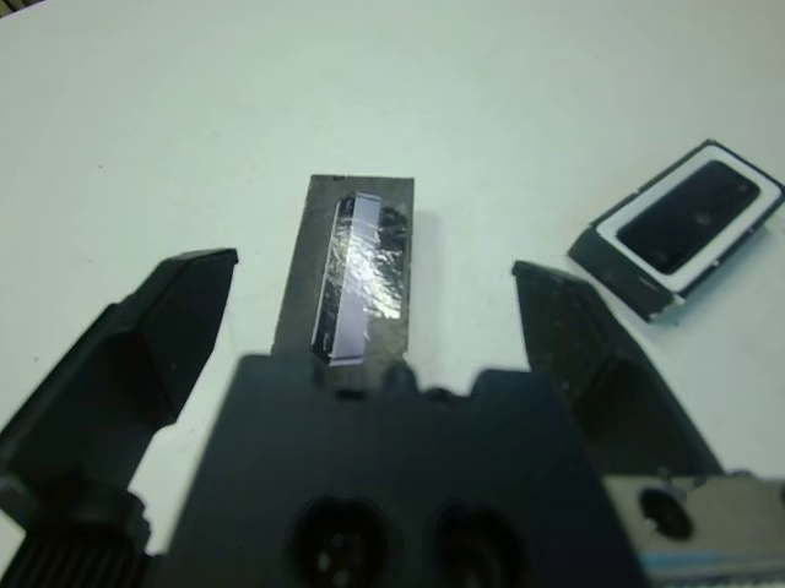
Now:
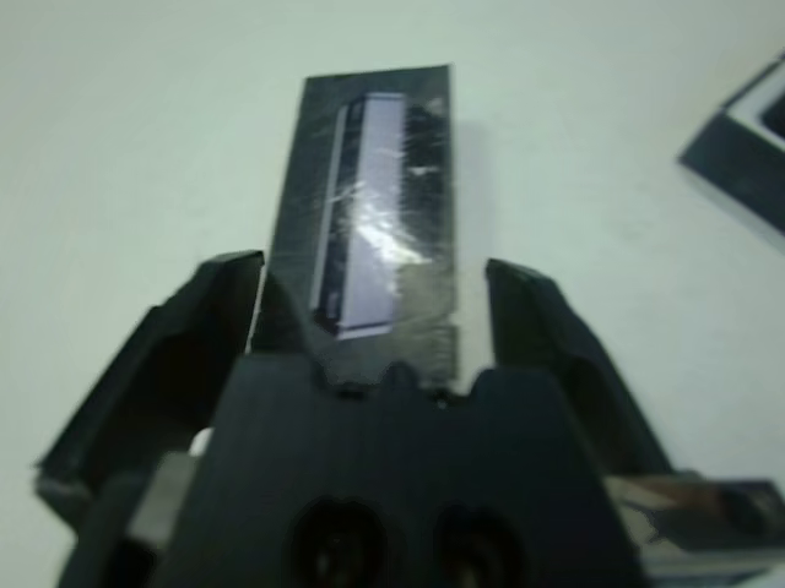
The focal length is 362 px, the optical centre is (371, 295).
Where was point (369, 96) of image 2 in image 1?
[358, 195]
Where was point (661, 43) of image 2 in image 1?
[569, 163]
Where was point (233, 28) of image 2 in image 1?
[249, 111]
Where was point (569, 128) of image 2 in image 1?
[495, 223]
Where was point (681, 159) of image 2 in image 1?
[567, 254]
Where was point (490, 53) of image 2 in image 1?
[445, 159]
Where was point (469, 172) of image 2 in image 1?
[422, 250]
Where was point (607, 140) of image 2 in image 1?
[520, 235]
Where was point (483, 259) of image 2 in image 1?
[427, 316]
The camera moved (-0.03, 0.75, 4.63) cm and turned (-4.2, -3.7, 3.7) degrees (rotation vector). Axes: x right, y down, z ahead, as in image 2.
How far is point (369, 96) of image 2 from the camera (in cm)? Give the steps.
Match in image 1: (358, 195)
Lens distortion: small
Without the rotation = (358, 195) rotated by (4.2, 3.7, -3.7) degrees = (374, 166)
Parallax in y = 166 - 96 = 70 px
Pixels from centre = 166 - 295 = -129 px
Depth = (focal length * move down - pixels from centre * move ahead) / parallax = (362 * 0.75 - (-129) * 4.63) / 70 = (271.5 - (-597.27)) / 70 = 868.77 / 70 = 12.4 cm
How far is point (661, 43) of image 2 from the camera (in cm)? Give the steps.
Match in image 1: (569, 163)
Lens distortion: too large to triangulate
Depth by eye ~ 14.8 cm
